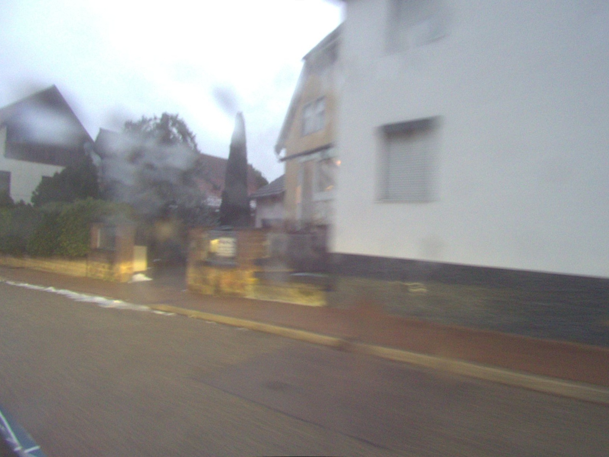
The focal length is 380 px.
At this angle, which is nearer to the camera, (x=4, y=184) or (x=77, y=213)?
(x=77, y=213)

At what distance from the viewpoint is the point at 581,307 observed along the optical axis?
4.76m

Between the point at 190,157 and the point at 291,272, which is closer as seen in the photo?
the point at 291,272

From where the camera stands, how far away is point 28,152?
22.6m

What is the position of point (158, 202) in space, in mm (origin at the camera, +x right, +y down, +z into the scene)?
(-7072, -1238, 18390)

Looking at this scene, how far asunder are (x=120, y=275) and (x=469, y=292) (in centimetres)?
1007

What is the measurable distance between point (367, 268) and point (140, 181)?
1463 cm

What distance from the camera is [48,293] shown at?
10306 mm

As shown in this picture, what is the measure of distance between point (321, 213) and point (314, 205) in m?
0.56

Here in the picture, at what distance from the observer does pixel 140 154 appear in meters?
17.7

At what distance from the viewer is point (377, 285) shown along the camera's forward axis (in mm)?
6532

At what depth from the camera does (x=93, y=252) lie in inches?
493

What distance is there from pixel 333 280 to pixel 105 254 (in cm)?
832

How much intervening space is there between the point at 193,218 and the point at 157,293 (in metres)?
9.33

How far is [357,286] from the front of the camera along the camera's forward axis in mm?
6817

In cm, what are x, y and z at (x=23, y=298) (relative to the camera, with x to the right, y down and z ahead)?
(-711, 172, 958)

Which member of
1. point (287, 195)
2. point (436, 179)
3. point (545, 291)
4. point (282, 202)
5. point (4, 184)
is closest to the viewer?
point (545, 291)

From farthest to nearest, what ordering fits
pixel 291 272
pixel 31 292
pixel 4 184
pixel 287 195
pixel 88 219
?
pixel 4 184 > pixel 287 195 > pixel 88 219 > pixel 31 292 > pixel 291 272

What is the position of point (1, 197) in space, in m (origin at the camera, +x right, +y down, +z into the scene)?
(-14.48, -1.43, 18.08)

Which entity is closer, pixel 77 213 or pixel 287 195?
pixel 77 213

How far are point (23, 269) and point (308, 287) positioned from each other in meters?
14.2

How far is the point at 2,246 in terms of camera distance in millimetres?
16783

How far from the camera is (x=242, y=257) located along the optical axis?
8.58 metres
